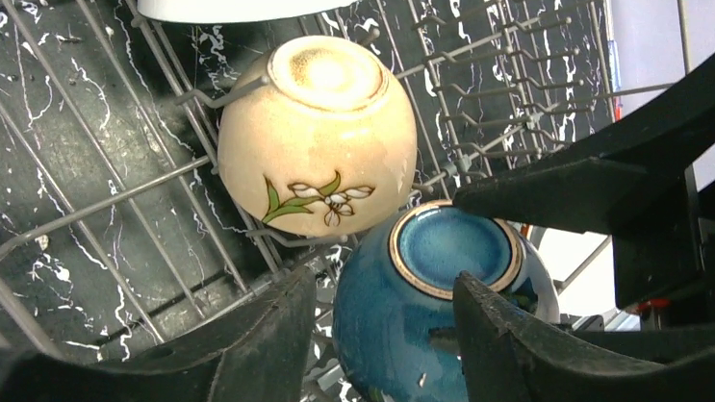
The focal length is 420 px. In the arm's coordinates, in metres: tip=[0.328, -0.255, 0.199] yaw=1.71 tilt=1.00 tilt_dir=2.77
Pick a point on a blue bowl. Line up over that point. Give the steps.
Blue bowl: pixel (434, 241)
Going straight down, the gripper lands at: (229, 238)
Error right in the image: about 0.045 m
Error up in the image: about 0.008 m
Image right, in the arm's axes = (cos(yaw), sin(yaw)) = (cos(1.71), sin(1.71)) = (-0.139, 0.990)
Image up, in the arm's axes = (-sin(yaw), cos(yaw)) = (-0.990, -0.139)
Move = error right * image right + error up * image up = 0.045 * (-0.139, 0.990) + 0.008 * (-0.990, -0.139) = (-0.014, 0.043) m
New position = tip + move = (0.328, -0.255) + (-0.014, 0.043) = (0.314, -0.212) m
Length of the move = sqrt((-0.014)^2 + 0.043^2) = 0.045 m
Lined up before moving (within 0.02 m)? 0.045 >= 0.02, so no
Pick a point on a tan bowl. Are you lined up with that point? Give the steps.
Tan bowl: pixel (319, 133)
Going straight down, the gripper lands at: (229, 238)
Error right in the image: about 0.001 m
Error up in the image: about 0.056 m
Image right, in the arm's axes = (cos(yaw), sin(yaw)) = (cos(1.71), sin(1.71)) = (-0.139, 0.990)
Image up, in the arm's axes = (-sin(yaw), cos(yaw)) = (-0.990, -0.139)
Move = error right * image right + error up * image up = 0.001 * (-0.139, 0.990) + 0.056 * (-0.990, -0.139) = (-0.056, -0.007) m
New position = tip + move = (0.328, -0.255) + (-0.056, -0.007) = (0.272, -0.262) m
Length of the move = sqrt((-0.056)^2 + (-0.007)^2) = 0.056 m
Lined up (within 0.02 m)? 0.056 >= 0.02, so no
